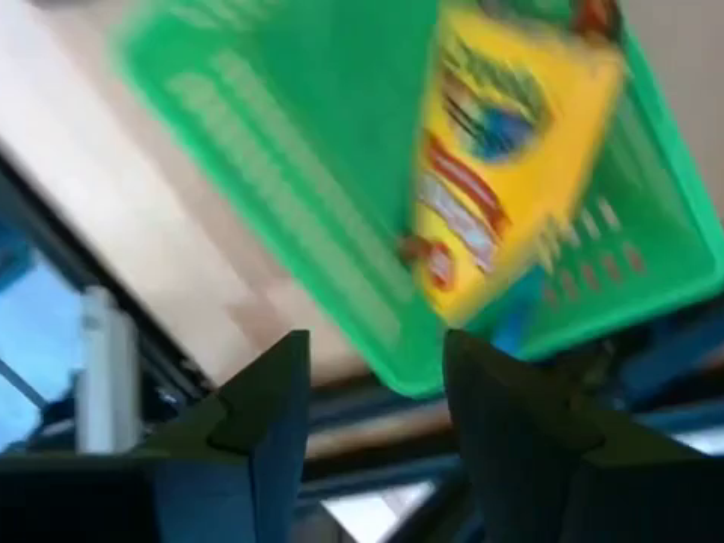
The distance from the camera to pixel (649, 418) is 22 cm.
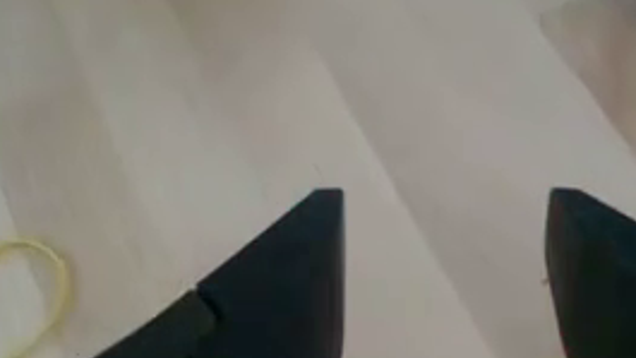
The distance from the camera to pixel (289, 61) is 34 cm.
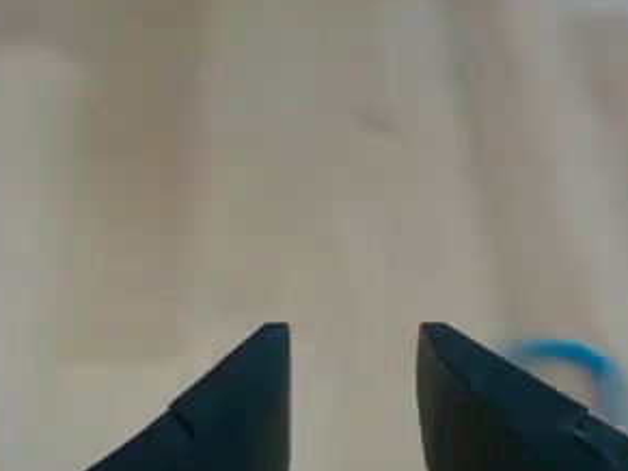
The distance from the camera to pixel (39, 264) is 22 cm.
